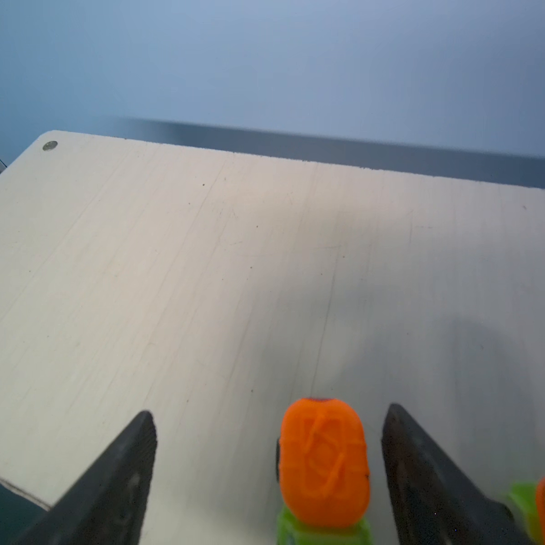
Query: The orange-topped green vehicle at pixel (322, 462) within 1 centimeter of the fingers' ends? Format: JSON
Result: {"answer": false}
